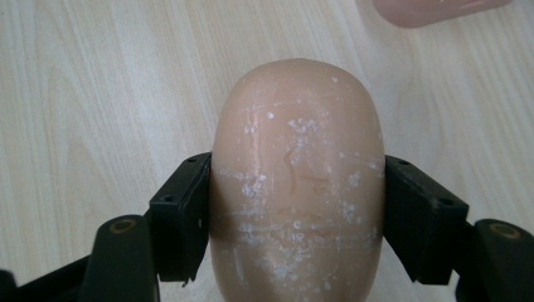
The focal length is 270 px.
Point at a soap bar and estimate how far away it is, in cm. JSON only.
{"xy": [297, 176], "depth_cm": 6.8}
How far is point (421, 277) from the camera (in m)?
0.069
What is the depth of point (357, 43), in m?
0.150
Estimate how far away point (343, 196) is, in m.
0.069
